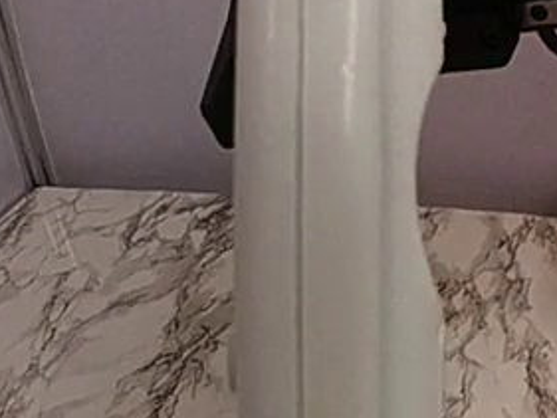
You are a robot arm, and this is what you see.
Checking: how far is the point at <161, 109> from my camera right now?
Looking through the camera, the point at <161, 109> is about 83 cm away.

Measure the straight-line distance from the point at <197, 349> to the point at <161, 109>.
The straight-line distance between the point at <197, 349> and the point at <161, 109> is 37 cm.

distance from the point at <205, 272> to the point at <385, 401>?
distance from the point at <205, 272> to the point at <385, 401> is roughly 61 cm

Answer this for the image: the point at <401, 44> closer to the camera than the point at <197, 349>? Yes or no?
yes

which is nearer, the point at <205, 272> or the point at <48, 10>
Between the point at <205, 272> and the point at <48, 10>, the one more in the foreground is the point at <205, 272>.

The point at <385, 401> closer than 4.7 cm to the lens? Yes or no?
no

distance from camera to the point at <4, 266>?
The distance from the camera to the point at <4, 266> is 72 cm.

